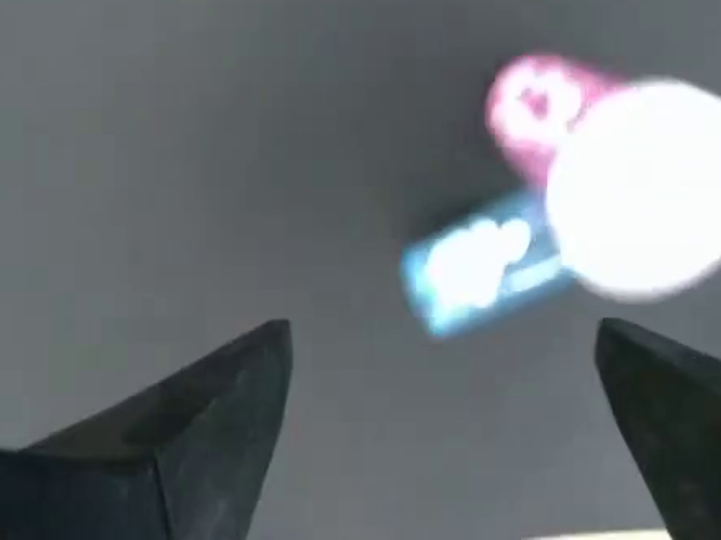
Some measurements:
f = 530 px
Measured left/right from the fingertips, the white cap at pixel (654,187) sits 1.1 inches right.
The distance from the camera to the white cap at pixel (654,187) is 3.0 inches.
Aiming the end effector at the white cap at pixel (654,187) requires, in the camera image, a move up.
